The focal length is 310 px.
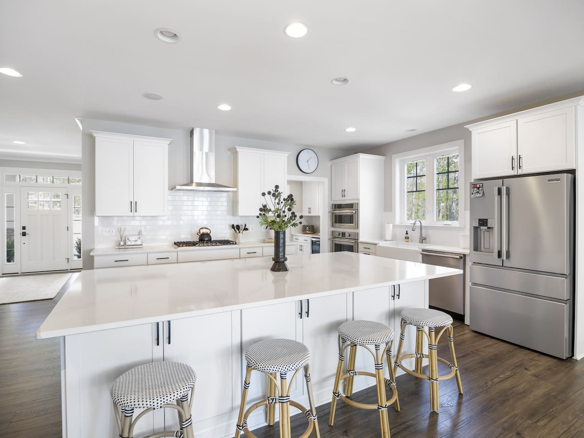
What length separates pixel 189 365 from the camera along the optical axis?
1.68 metres

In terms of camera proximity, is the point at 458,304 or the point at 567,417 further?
the point at 458,304

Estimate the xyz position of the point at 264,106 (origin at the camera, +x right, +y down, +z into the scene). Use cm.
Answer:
(-31, -131, 362)

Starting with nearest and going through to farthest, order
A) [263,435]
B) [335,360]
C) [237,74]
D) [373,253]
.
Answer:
[263,435], [335,360], [237,74], [373,253]

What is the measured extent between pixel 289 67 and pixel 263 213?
1.28 m

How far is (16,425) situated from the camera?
6.56 feet

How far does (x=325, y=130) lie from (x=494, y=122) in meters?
2.18

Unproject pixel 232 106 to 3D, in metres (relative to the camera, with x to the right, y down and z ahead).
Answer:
(-0.69, -1.31, 3.61)

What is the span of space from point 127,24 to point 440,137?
416 cm

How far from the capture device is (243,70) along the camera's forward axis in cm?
271

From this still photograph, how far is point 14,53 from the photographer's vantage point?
2.39 m

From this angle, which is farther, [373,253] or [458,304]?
[373,253]

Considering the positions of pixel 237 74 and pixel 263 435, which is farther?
pixel 237 74

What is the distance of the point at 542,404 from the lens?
2191mm

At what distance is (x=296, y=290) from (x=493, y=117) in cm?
377

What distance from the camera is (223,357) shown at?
1.83 m

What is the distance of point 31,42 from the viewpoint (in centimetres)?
224

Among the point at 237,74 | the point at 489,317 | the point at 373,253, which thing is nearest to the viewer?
the point at 237,74

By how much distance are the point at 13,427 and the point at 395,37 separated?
3618mm

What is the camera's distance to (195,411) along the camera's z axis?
176 cm

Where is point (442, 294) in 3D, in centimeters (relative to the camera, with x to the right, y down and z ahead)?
(199, 100, 409)

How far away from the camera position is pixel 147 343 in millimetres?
1650

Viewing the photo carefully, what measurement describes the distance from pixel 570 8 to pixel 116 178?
4577 mm
